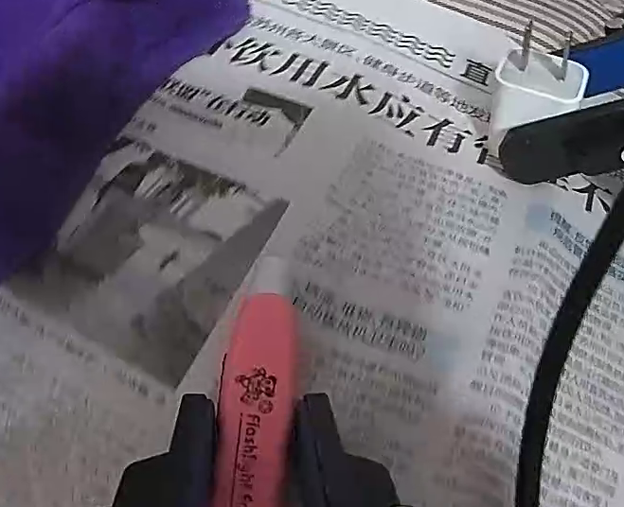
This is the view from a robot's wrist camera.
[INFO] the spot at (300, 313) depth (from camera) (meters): 0.141
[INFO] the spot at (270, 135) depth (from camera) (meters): 0.172
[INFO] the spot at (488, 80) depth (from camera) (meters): 0.195
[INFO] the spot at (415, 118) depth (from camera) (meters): 0.181
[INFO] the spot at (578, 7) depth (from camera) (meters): 0.238
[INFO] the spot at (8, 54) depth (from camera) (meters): 0.169
